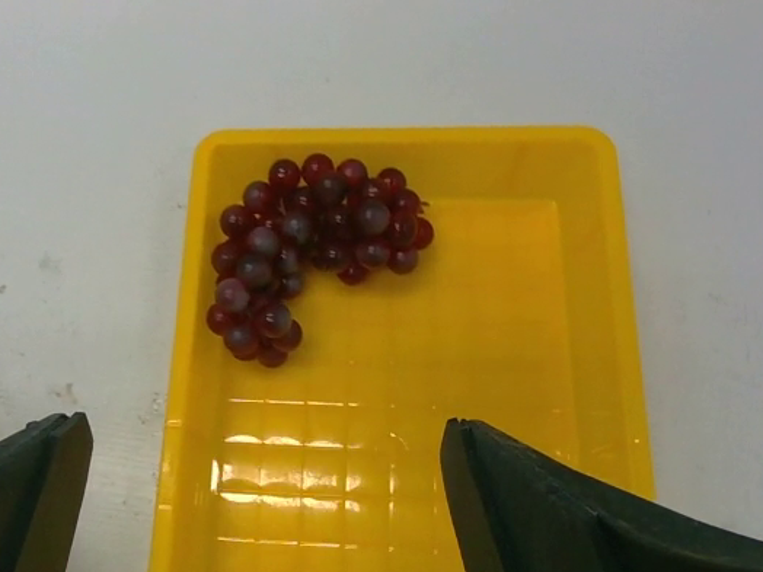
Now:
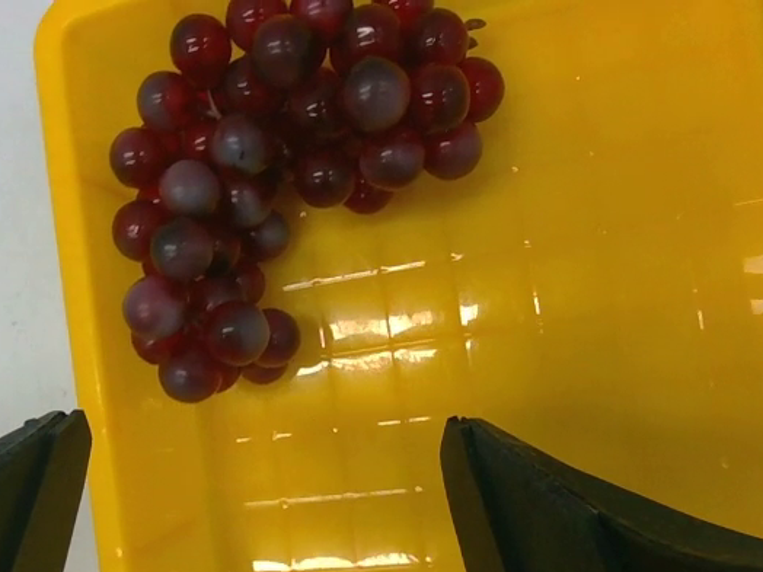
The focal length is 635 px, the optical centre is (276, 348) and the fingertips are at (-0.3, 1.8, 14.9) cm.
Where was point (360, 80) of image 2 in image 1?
[367, 208]
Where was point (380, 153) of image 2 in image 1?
[368, 247]
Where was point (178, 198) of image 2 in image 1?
[257, 244]
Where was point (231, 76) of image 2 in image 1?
[298, 193]
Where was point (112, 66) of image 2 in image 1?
[231, 172]
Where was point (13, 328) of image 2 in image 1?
[103, 309]
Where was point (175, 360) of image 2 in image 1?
[235, 327]
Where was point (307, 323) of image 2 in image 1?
[306, 336]
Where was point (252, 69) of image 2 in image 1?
[311, 191]
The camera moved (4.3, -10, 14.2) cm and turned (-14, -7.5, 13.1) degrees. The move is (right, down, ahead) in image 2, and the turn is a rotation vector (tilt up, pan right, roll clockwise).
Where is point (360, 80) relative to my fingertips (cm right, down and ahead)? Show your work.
Same point in image 1: (367, 208)
Lens distortion: small
Corrected for the turn = (367, 208) rotated by (14, 7.5, -13.1) degrees = (409, -3)
Disparity in y = -3 - 80 = -83 px
Pixels from centre = -3 - 348 = -351 px
Depth = (focal length * move down - pixels from centre * move ahead) / disparity = (635 * (-10) - (-351) * 14.2) / (-83) = (-6350 - (-4984.2)) / (-83) = -1365.8 / (-83) = 16.5 cm
Right of the camera = (x - centre x) * depth / focal length = (360 - 276) * 16.5 / 635 = 2.2 cm
Down from the camera = (y - centre y) * depth / focal length = (80 - 348) * 16.5 / 635 = -7.0 cm
Offset = (right, down, depth) - fingertips = (2.2, -7.0, 16.5) - (-0.3, 1.8, 14.9) = (2.5, -8.8, 1.6) cm
If I closed now, would that point be between the fingertips? no
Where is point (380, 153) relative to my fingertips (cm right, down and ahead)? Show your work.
Same point in image 1: (368, 247)
Lens distortion: small
Corrected for the turn = (368, 247) rotated by (14, 7.5, -13.1) degrees = (418, 43)
Disparity in y = 43 - 153 = -110 px
Pixels from centre = 43 - 348 = -305 px
Depth = (focal length * move down - pixels from centre * move ahead) / disparity = (635 * (-10) - (-305) * 14.2) / (-110) = (-6350 - (-4331)) / (-110) = -2019 / (-110) = 18.4 cm
Right of the camera = (x - centre x) * depth / focal length = (380 - 276) * 18.4 / 635 = 3.0 cm
Down from the camera = (y - centre y) * depth / focal length = (153 - 348) * 18.4 / 635 = -5.7 cm
Offset = (right, down, depth) - fingertips = (3.0, -5.7, 18.4) - (-0.3, 1.8, 14.9) = (3.3, -7.5, 3.5) cm
If I closed now, would that point be between the fingertips? no
